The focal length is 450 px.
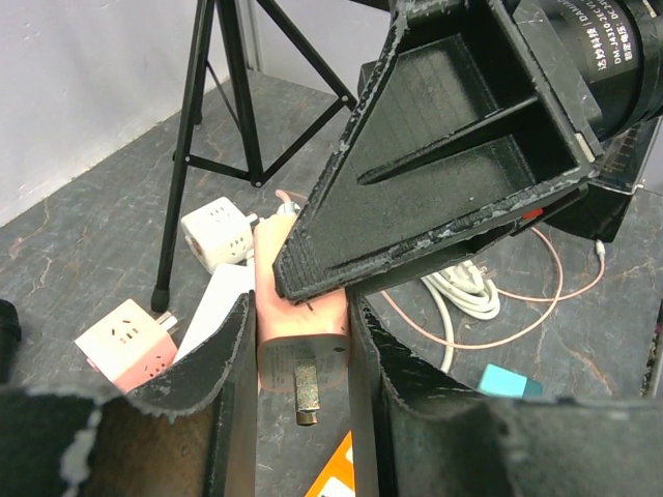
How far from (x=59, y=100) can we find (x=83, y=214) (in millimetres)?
163

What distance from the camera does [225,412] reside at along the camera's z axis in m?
0.069

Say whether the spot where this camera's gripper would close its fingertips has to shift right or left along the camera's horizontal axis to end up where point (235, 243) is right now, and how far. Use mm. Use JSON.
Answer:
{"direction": "left", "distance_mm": 95}

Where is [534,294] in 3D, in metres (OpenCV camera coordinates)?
(0.209, 0.048, 0.470)

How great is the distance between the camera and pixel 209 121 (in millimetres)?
704

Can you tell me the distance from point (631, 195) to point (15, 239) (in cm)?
70.9

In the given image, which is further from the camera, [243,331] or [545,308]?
[545,308]

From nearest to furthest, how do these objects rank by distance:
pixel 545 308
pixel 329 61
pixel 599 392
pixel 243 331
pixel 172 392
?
pixel 172 392, pixel 243 331, pixel 599 392, pixel 545 308, pixel 329 61

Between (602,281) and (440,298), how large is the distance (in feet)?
0.577

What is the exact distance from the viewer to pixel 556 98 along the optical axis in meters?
0.121

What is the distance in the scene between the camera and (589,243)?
0.515 m

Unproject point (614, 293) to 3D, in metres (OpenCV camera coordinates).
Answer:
(0.291, 0.046, 0.469)

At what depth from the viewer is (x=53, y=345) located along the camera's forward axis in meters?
0.439

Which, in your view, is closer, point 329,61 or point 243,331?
point 243,331

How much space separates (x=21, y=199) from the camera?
58.4 centimetres

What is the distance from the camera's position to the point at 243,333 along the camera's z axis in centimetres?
10.6

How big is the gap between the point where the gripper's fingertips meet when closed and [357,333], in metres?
0.043

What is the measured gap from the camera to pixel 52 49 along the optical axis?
21.88 inches

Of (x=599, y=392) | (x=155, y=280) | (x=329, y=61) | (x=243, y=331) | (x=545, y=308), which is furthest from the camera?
(x=329, y=61)

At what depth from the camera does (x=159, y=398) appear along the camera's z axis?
0.068 m

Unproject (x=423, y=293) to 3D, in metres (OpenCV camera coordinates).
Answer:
(0.095, 0.047, 0.471)

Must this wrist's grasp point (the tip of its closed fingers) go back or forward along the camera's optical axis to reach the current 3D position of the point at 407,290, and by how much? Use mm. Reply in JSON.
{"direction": "forward", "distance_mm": 326}

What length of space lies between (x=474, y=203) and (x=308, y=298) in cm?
5.2

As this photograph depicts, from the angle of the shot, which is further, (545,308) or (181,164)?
(545,308)

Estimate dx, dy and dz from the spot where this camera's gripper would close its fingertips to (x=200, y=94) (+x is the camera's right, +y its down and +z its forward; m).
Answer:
(-0.117, -0.165, 0.271)

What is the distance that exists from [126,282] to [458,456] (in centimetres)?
50.8
